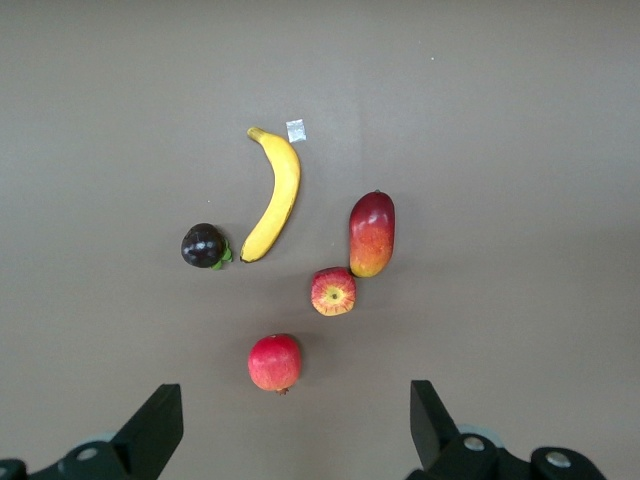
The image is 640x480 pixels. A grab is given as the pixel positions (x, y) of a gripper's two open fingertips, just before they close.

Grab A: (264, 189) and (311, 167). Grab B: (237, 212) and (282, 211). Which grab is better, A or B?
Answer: A

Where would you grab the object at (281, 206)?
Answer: [[265, 196], [304, 199]]

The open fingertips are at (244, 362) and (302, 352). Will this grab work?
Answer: Yes

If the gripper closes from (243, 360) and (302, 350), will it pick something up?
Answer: Yes

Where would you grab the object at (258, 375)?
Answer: [[245, 354], [303, 373]]

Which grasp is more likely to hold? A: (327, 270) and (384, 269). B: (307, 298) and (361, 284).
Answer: B

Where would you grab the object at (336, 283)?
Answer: [[305, 288], [361, 288]]

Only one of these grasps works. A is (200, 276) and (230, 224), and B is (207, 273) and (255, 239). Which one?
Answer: A

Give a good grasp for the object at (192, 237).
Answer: [[191, 219], [223, 274]]

